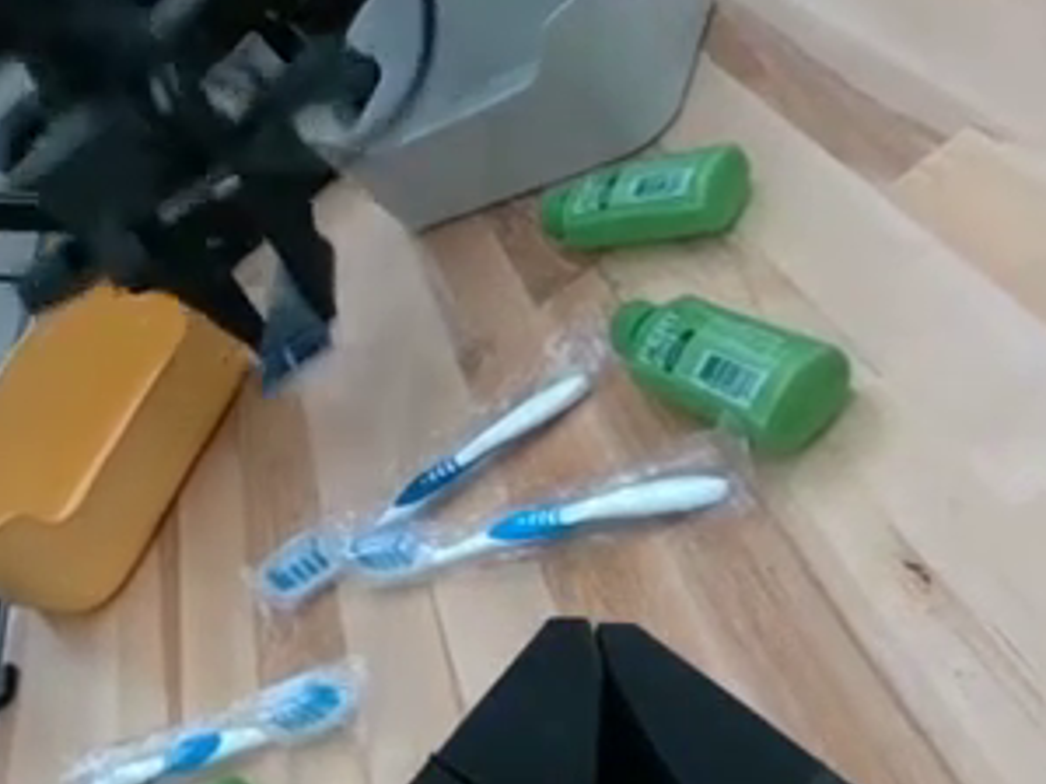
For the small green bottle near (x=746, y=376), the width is four centimetres.
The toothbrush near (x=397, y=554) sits forty-five centimetres from the camera.
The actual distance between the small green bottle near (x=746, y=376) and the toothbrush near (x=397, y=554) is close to sixteen centimetres.
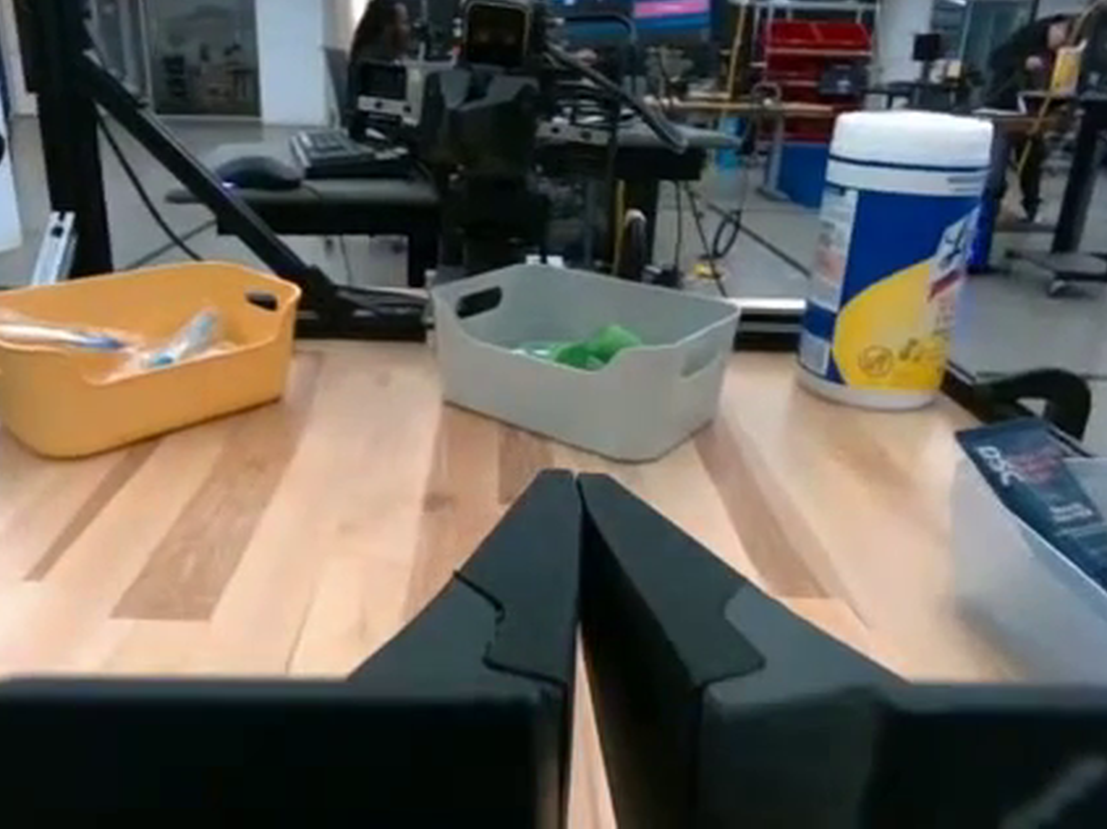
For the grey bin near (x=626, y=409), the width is twenty-one centimetres.
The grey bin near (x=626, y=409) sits fifty-three centimetres from the camera.
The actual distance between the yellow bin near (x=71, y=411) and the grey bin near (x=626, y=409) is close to thirty-four centimetres.
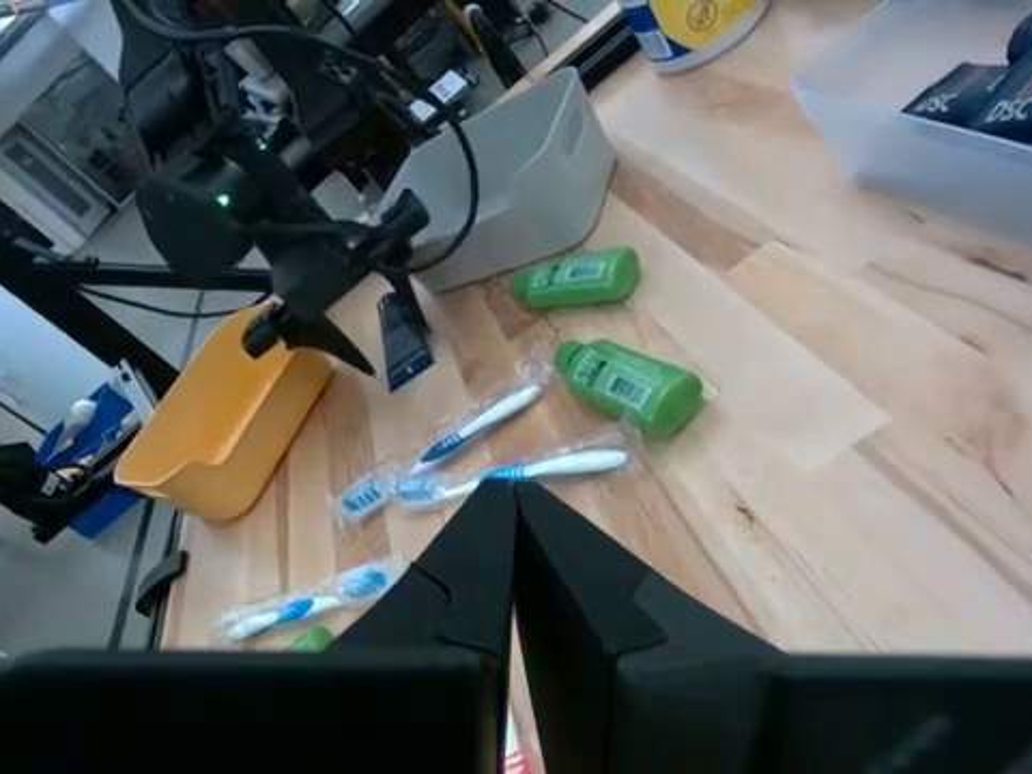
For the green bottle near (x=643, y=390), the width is four centimetres.
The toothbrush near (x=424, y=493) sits forty-five centimetres from the camera.
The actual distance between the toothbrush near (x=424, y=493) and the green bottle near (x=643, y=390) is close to sixteen centimetres.
